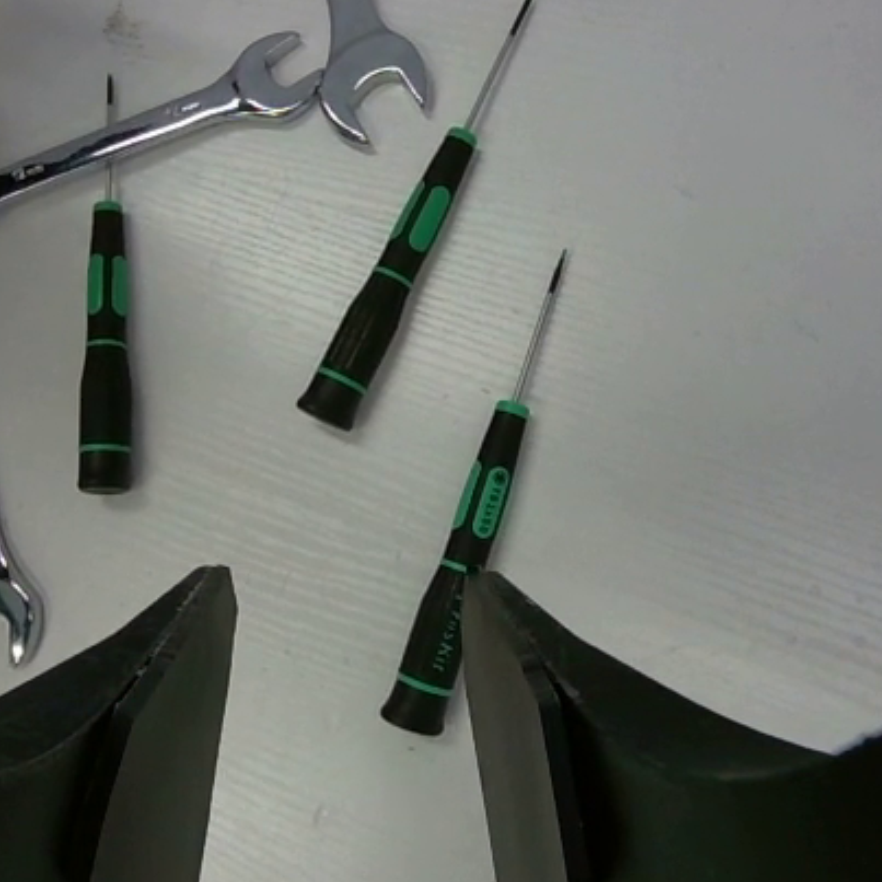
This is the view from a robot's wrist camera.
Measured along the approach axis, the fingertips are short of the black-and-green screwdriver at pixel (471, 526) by 7 centimetres.
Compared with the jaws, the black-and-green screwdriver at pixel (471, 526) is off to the right.
